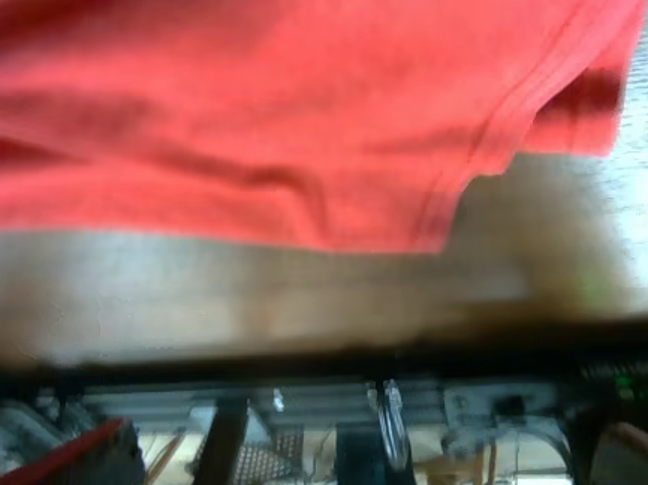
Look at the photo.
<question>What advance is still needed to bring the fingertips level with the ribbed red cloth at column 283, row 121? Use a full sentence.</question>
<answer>To be level with the ribbed red cloth at column 283, row 121, the gripper must still advance 5.6 inches.</answer>
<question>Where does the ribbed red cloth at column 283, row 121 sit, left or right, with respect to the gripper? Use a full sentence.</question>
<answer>The lateral correction needed for the ribbed red cloth at column 283, row 121 is to the left.</answer>
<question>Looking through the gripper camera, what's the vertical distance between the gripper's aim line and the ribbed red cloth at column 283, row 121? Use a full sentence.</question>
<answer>Looking through the wrist camera, the vertical separation between the gripper's forward line and the ribbed red cloth at column 283, row 121 is 1.6 inches up.</answer>
